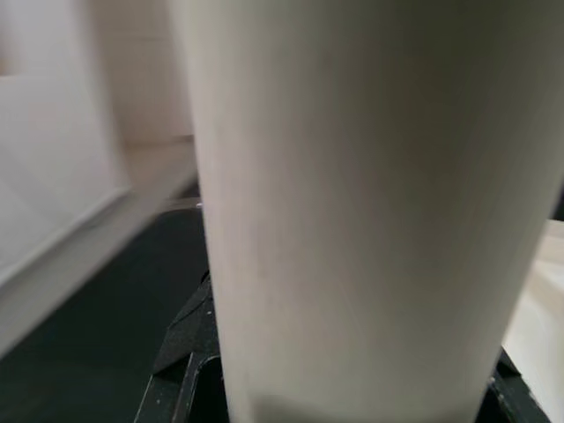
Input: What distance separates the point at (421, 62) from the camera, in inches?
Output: around 1.6 in
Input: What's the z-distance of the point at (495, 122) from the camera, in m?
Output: around 0.042 m
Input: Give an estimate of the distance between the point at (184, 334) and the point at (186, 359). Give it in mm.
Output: around 6 mm
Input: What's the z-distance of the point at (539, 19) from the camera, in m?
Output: around 0.039 m
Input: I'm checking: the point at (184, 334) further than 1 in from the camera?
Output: yes
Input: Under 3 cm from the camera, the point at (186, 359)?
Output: no
